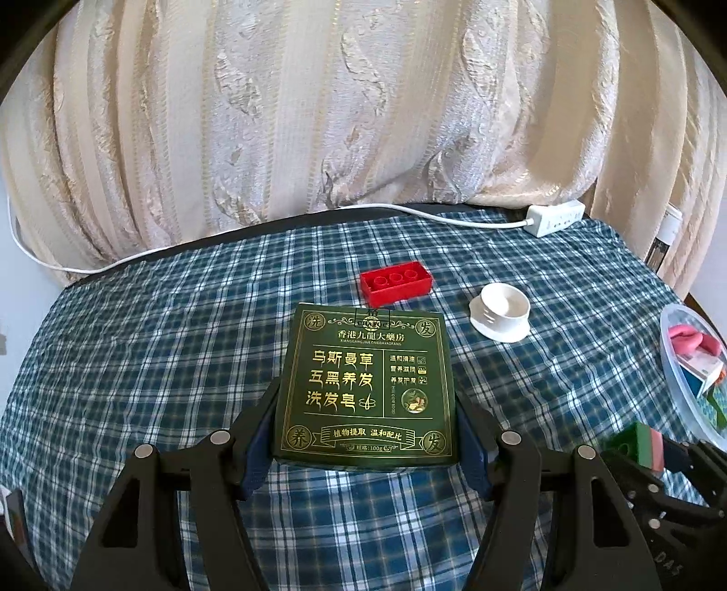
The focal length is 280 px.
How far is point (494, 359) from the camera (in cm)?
21.4
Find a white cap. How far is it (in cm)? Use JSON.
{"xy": [500, 312], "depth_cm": 22.9}
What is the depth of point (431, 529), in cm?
12.3
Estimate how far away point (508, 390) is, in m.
0.191
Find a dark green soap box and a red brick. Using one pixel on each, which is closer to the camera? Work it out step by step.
Dark green soap box: at (368, 387), depth ~ 9.8 cm
Red brick: at (395, 282), depth ~ 26.4 cm
Compare the depths: 9.8 < 26.4
Closer: dark green soap box
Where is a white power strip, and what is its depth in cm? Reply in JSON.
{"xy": [554, 218], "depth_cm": 35.9}
